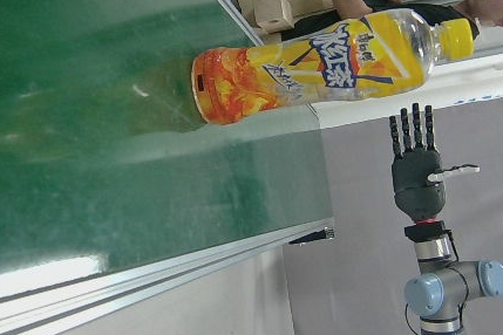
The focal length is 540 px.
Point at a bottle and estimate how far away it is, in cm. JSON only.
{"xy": [383, 54], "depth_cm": 40.8}
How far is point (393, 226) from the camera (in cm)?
152.3
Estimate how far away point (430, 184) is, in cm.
119.2
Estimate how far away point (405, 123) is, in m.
1.258
